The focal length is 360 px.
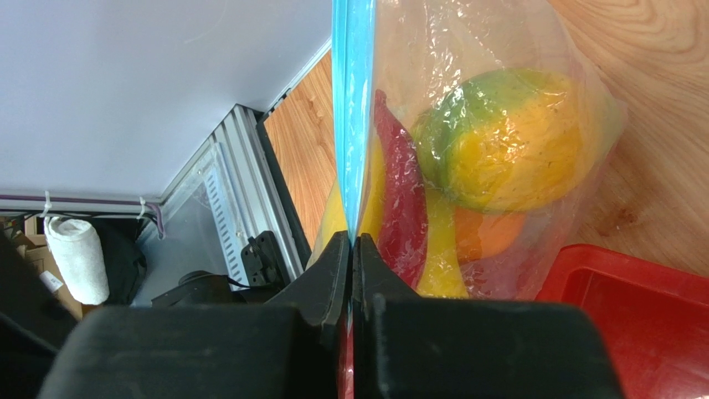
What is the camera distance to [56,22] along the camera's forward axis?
36.6 cm

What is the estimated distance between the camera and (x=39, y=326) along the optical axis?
5.27 inches

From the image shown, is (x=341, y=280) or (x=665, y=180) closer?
(x=341, y=280)

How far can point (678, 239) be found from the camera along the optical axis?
0.23 metres

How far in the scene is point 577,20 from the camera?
27.7 centimetres

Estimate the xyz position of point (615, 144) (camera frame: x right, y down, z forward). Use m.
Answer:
(0.194, -0.039, 0.258)

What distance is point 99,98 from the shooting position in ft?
1.53

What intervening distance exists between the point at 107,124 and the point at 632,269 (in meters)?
0.61

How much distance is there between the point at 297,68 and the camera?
1.704ft

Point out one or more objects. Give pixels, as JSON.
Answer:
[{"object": "green-orange mango", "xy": [508, 142]}, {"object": "orange", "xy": [491, 237]}, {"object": "red chilli", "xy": [399, 199]}]

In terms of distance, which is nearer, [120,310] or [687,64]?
[120,310]

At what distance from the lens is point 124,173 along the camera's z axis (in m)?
0.61

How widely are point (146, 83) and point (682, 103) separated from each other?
1.818 feet

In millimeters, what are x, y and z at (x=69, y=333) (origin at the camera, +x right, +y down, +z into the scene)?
(-113, 54, 142)

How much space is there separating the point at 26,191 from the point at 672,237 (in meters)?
0.79

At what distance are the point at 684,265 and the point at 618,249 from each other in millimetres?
35

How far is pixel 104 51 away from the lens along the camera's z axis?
1.354ft

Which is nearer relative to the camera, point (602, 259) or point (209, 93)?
point (602, 259)
